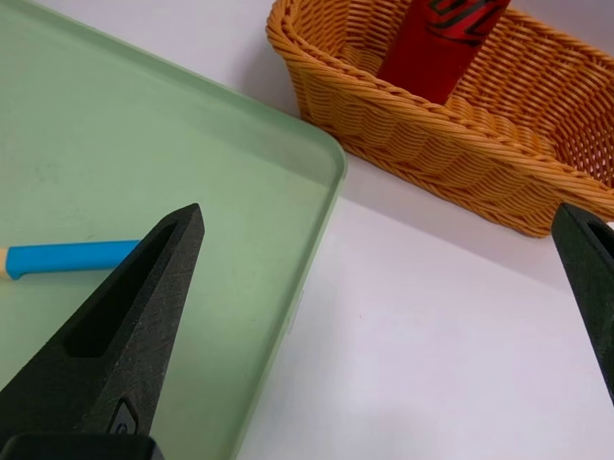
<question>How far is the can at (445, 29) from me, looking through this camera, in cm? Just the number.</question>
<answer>28.4</answer>
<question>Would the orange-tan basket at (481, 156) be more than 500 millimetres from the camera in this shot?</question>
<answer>nope</answer>
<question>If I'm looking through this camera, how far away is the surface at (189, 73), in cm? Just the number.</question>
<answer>35.0</answer>
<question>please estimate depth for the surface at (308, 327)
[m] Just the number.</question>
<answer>0.270</answer>
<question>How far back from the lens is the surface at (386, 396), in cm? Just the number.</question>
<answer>25.6</answer>
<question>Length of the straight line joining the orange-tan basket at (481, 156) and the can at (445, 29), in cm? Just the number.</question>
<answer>8.3</answer>
